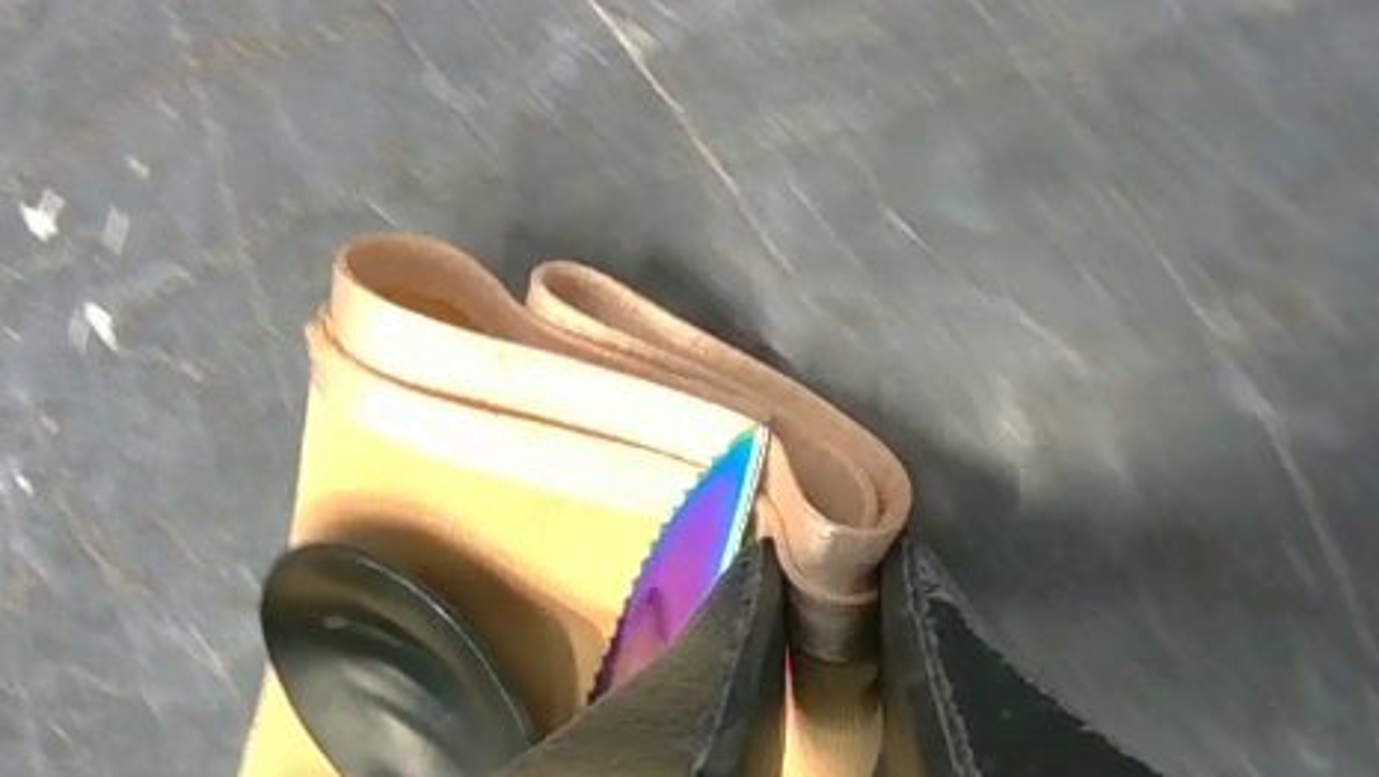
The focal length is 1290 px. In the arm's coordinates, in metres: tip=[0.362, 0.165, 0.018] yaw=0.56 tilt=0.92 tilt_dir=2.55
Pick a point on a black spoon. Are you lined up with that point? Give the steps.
Black spoon: at (404, 704)
Spot straight below the gripper: (833, 569)
Offset right in the image ≈ -0.054 m
Offset up in the image ≈ -0.020 m
Image right, in the arm's axes = (cos(yaw), sin(yaw)) = (cos(0.56), sin(0.56)) = (0.847, 0.531)
Image up, in the arm's axes = (-sin(yaw), cos(yaw)) = (-0.531, 0.847)
Move = offset right × image right + offset up × image up = -0.054 × (0.847, 0.531) + (-0.020) × (-0.531, 0.847) = (-0.035, -0.046) m
Target = tip + move = (0.362, 0.165) + (-0.035, -0.046) = (0.327, 0.119) m
Distance to move = √((-0.035)² + (-0.046)²) = 0.058 m
Lined up (within 0.02 m)? 0.058 ≥ 0.02, so no
